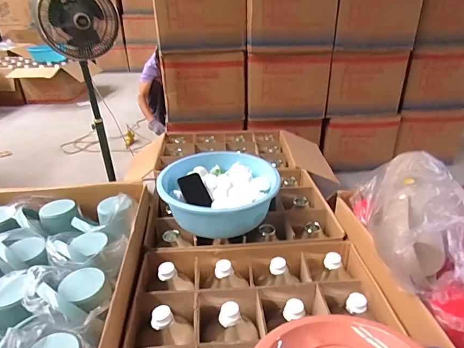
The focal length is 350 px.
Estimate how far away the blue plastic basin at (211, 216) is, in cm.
109.9
